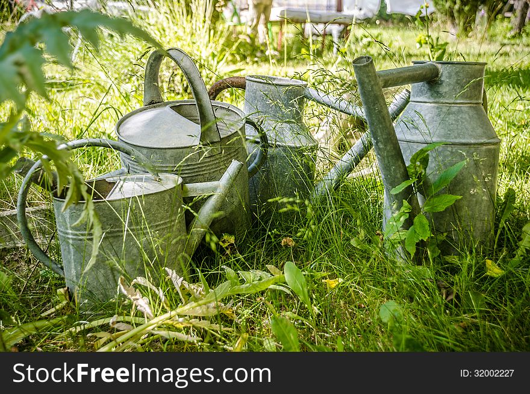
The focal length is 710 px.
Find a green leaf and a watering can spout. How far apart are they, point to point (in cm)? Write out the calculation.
Green leaf: pixel (256, 286), depth ≈ 112.7 cm
Watering can spout: pixel (212, 207), depth ≈ 126.6 cm
Offset in the image plane ≈ 14.7 cm
Depth offset = 126.6 − 112.7 = 13.9 cm
Straight-line distance = √(offset in the image plane² + depth offset²) = √(14.7² + 13.9²) = 20.2 cm
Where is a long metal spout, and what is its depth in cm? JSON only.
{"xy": [384, 138], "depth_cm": 116.7}
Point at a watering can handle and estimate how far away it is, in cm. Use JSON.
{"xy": [28, 185], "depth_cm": 117.4}
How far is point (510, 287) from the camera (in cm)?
118.7
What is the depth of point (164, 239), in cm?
122.4
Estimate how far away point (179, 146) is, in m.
1.301
